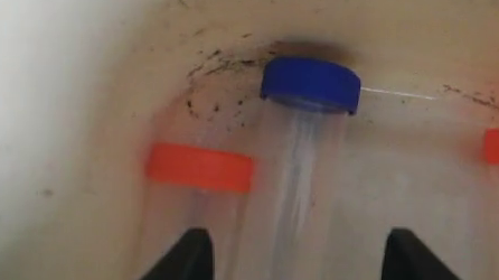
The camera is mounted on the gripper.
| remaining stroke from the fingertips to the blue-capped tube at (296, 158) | 8cm |
